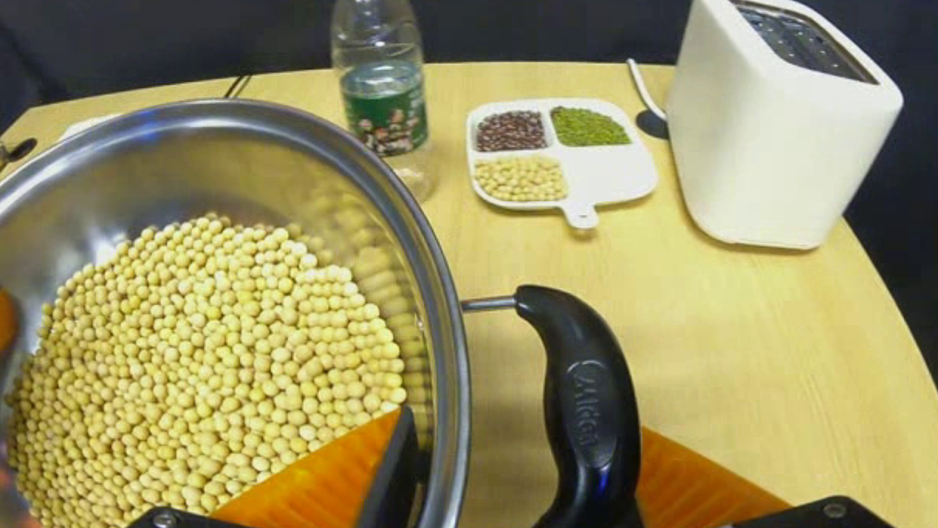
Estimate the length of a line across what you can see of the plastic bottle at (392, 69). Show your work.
Actual size ≈ 5.4 cm
Opposite edges: (337, 75), (422, 66)
Size in the image = sqrt((422 - 337)^2 + (75 - 66)^2) = 85 px
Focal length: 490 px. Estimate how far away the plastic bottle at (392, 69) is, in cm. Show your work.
Depth = focal length * actual size / size in the image = 490 * 5.4 / 85 = 31.1 cm
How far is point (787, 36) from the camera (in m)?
0.317
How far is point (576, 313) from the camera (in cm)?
12.6
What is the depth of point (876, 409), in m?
0.215
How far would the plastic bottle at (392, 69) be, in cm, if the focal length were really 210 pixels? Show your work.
Depth = focal length * actual size / size in the image = 210 * 5.4 / 85 = 13.3 cm
